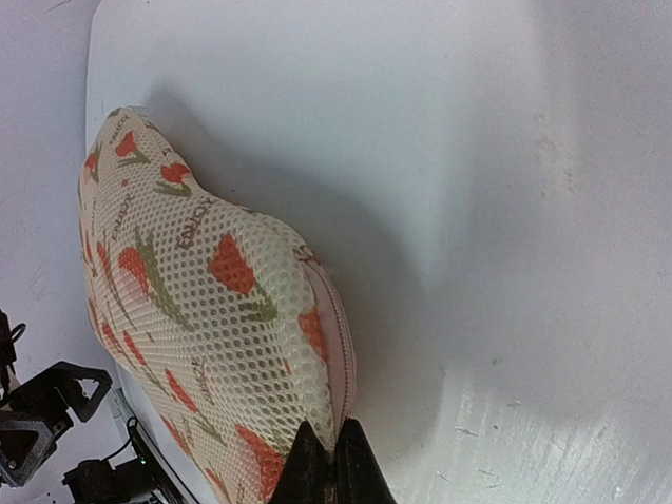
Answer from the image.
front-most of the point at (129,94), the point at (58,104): the point at (129,94)
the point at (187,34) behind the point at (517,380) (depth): 97 millimetres
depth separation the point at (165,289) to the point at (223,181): 61 millimetres
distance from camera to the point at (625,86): 59 millimetres
